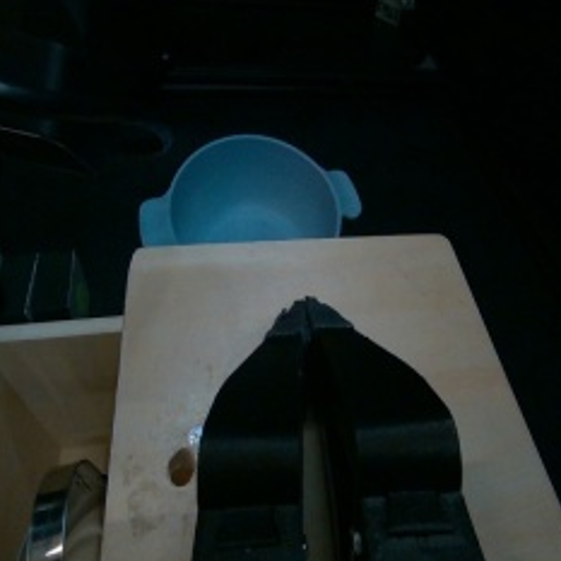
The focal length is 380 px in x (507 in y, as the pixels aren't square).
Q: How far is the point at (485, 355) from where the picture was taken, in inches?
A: Close to 6.2 in.
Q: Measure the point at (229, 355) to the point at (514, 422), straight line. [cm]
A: Best guess: 11.3 cm.
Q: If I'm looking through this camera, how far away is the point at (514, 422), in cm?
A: Somewhere near 14.5 cm.
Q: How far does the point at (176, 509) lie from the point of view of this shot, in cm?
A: 12.1 cm, roughly.
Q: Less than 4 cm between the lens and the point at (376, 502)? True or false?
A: false
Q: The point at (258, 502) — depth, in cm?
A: It's about 7.2 cm away.
